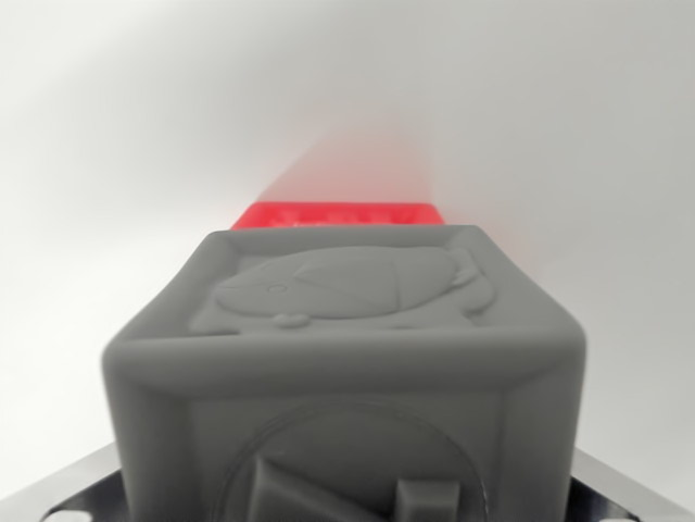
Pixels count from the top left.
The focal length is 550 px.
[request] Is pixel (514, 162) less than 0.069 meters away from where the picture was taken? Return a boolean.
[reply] False
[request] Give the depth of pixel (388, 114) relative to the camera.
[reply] Approximately 0.155 meters
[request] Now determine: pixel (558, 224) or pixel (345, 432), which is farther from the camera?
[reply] Pixel (558, 224)
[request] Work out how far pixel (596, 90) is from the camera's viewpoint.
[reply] Approximately 0.154 meters
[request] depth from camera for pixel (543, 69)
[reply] Approximately 0.152 meters
